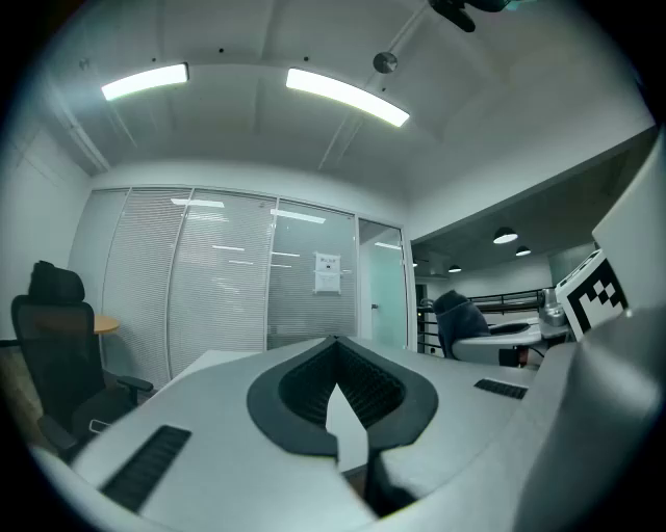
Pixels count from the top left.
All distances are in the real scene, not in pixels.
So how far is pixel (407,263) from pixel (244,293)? 2.66 m
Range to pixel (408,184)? 2.94 m
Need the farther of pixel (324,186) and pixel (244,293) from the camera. pixel (324,186)
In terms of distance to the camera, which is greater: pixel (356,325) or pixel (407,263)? pixel (407,263)
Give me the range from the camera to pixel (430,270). 3.53 m
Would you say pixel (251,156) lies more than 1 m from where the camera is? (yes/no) yes
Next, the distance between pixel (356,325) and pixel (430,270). 2.63 m
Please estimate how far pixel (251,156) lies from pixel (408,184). 2.99 m
